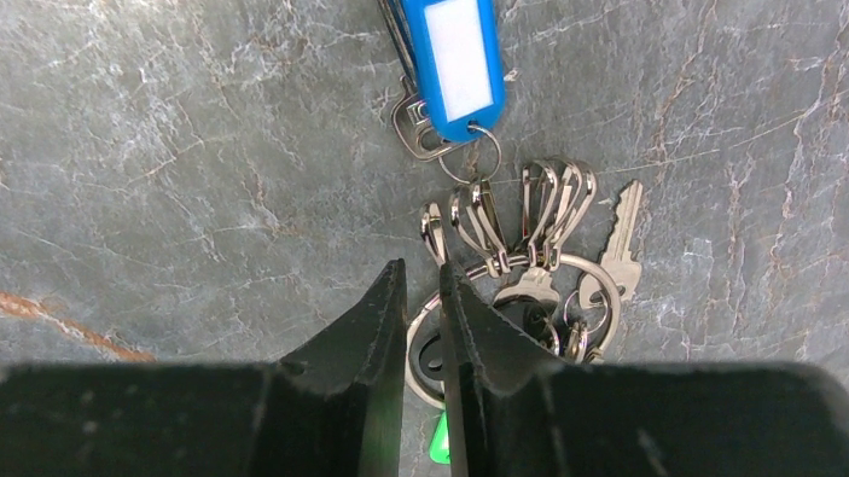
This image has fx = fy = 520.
Prompt: If the loose-looking silver key at (623, 236) is to end up where the blue-tagged key at (455, 39) is now, must it go left or right in the camera view?
a: right
b: left
Response: b

Prompt: To drag the blue-tagged key at (455, 39) away from the loose-looking silver key at (623, 236), should I pull it leftward in the picture?
a: yes
b: no
Response: a

